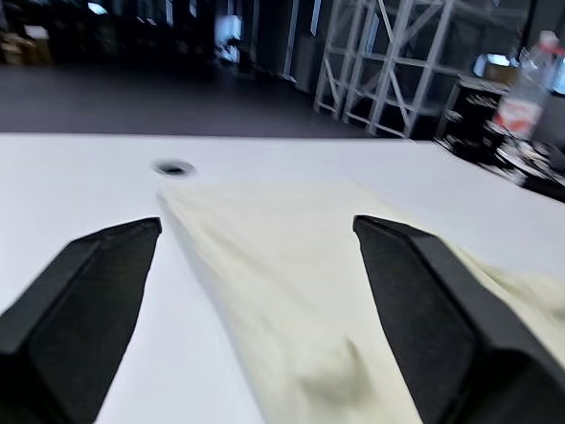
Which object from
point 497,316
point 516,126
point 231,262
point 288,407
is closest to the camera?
point 497,316

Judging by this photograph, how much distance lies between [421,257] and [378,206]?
441mm

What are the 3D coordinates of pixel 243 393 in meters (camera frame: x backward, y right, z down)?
(-0.176, -0.024, 0.112)

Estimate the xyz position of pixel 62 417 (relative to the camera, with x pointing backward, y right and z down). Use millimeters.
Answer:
(-52, -41, 38)

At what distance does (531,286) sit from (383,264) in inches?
13.73

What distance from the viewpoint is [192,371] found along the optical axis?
0.18 metres

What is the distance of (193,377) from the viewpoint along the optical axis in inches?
7.03

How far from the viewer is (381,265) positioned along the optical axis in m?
0.08

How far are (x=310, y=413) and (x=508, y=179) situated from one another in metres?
0.88

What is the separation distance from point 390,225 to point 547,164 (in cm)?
97.6

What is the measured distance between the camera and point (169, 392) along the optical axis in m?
0.17

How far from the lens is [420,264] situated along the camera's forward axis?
0.211 ft

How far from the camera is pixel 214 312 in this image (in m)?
0.23

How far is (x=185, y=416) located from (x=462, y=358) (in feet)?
0.53

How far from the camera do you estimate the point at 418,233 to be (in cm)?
7.4

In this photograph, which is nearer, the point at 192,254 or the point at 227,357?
the point at 227,357

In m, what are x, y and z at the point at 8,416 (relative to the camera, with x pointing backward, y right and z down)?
(-0.042, -0.043, 0.032)

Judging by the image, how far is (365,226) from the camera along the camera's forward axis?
0.307 ft

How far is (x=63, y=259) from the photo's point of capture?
6.3 cm

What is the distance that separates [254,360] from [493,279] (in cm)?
28.7

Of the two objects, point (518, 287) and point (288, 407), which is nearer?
point (288, 407)

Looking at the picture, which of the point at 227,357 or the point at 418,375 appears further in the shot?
the point at 227,357

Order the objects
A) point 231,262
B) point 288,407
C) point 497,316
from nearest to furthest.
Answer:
1. point 497,316
2. point 288,407
3. point 231,262
